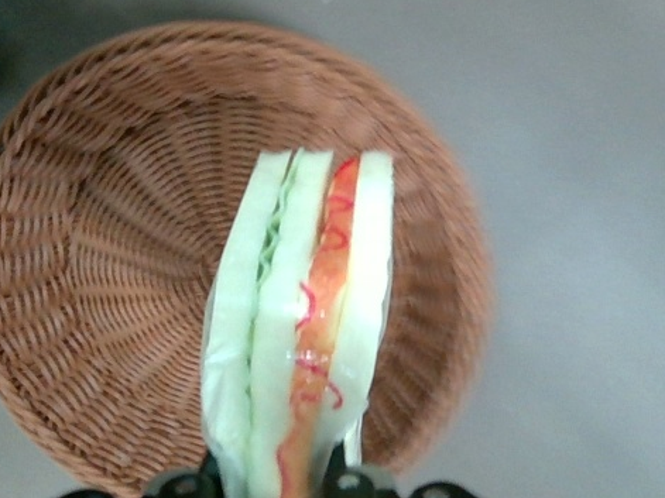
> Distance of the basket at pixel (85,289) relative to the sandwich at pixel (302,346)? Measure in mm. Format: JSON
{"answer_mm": 269}
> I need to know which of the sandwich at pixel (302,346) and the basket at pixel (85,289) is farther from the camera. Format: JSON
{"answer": "basket"}
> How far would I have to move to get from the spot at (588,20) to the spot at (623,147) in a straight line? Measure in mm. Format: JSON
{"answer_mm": 79}
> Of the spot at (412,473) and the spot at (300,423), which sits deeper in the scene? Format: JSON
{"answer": "spot at (412,473)"}
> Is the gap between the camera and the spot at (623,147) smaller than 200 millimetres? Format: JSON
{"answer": false}
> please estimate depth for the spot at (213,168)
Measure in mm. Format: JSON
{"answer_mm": 329}
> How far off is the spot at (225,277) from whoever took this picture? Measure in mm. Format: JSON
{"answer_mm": 130}
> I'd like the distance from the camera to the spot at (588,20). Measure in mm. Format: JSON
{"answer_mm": 306}
